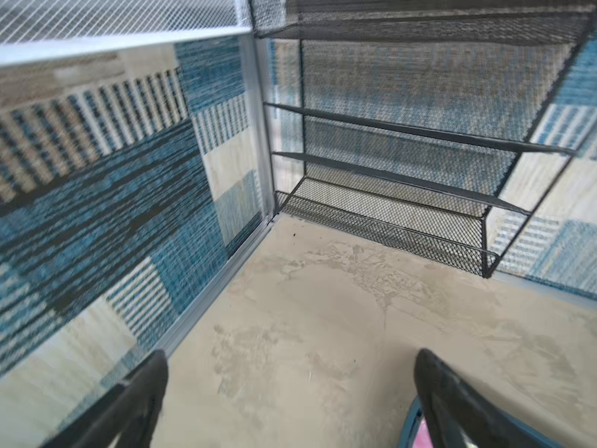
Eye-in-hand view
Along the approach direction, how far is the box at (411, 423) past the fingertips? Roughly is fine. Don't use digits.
Three inches

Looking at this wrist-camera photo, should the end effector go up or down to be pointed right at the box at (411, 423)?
Down

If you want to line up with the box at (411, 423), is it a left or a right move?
Right

